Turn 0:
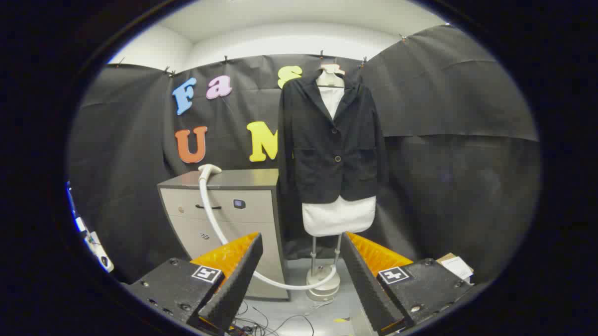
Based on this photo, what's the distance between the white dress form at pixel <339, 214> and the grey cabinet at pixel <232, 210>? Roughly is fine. Around 40 cm, point to point.
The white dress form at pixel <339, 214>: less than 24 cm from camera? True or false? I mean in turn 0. false
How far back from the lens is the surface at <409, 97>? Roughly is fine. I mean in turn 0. Depth: 62 cm.
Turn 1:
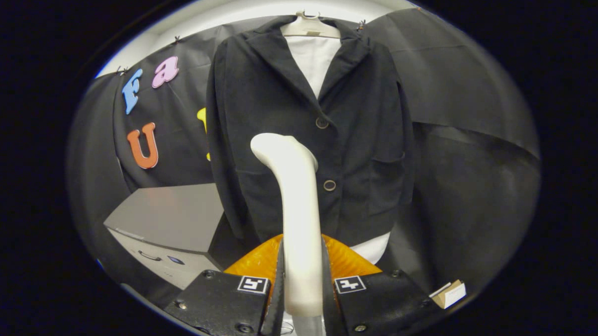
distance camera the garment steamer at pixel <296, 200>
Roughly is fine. I'd estimate 13 cm.
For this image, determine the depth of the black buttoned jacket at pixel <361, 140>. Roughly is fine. Looks like 26 cm.
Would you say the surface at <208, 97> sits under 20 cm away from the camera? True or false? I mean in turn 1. false
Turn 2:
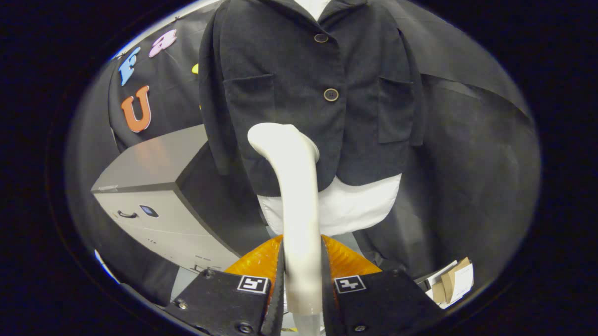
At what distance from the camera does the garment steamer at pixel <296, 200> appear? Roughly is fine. Looks like 13 cm.
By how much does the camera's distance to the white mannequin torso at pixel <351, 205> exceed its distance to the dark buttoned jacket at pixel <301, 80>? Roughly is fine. Close to 12 cm.
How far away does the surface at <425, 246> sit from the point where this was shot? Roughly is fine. Approximately 53 cm.
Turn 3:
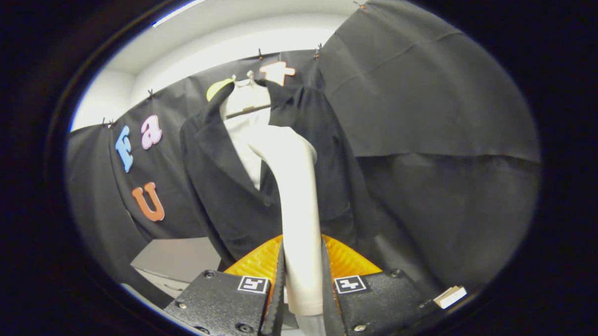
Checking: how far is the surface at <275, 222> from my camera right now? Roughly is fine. 33 cm, roughly.
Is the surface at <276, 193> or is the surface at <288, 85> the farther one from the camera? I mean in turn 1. The surface at <276, 193> is farther.
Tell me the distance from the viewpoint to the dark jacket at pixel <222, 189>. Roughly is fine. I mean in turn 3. About 32 cm from the camera.
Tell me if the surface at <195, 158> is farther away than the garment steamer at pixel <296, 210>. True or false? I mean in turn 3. true
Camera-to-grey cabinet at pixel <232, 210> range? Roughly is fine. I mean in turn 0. 51 cm or so.
